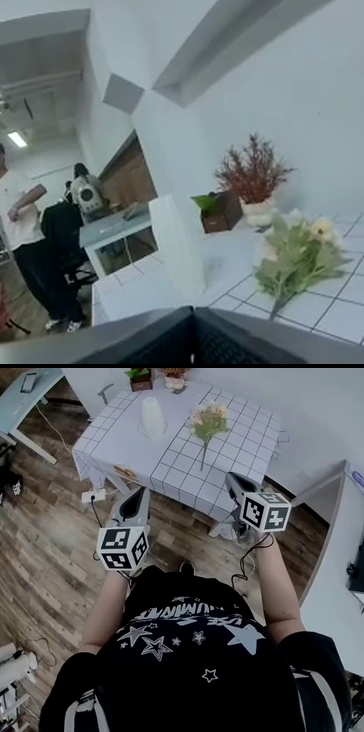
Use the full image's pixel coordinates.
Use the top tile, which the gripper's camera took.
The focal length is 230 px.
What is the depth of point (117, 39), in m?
1.106
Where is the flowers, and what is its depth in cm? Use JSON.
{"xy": [295, 251], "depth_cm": 33.9}
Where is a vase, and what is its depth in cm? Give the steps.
Position in the image: (175, 240)
Edge pixels: (162, 256), (196, 242)
Apparent size = √((196 - 162)² + (256 - 242)²) = 37 px
Actual size ≈ 7.2 cm
Depth = focal length · actual size / apparent size = 230 · 7.2 / 37 = 44.8 cm
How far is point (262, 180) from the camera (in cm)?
65.4
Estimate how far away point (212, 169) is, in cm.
122.6
